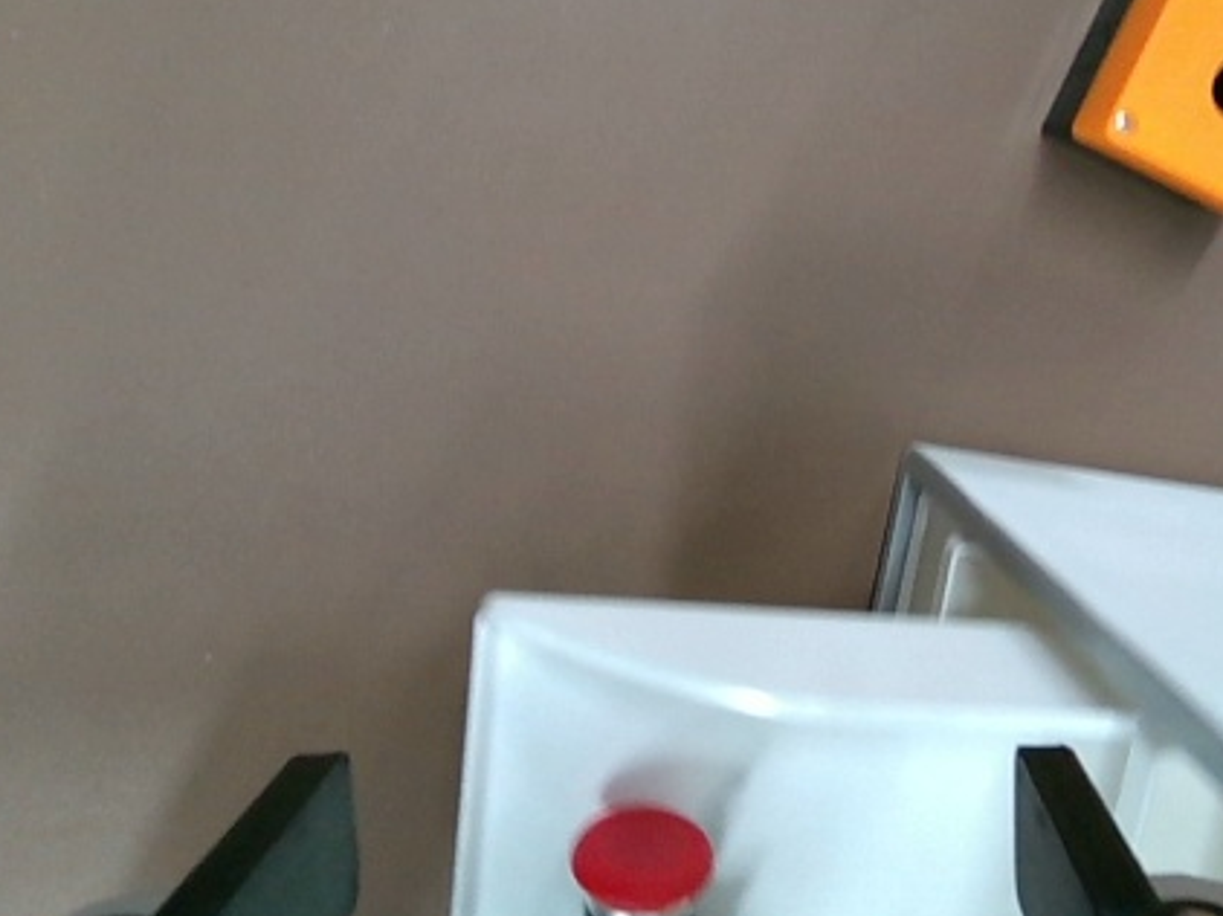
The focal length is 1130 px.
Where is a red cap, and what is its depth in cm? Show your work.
Position in the image: (639, 856)
Opposite edges: (572, 859), (711, 859)
Apparent size = 711 − 572 = 139 px
Real size ≈ 3.7 cm
Distance = focal length × real size ÷ apparent size = 1130 × 3.7 ÷ 139 = 30.1 cm
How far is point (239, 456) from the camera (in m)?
0.443
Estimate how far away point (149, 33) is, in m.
0.406
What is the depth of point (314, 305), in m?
0.434
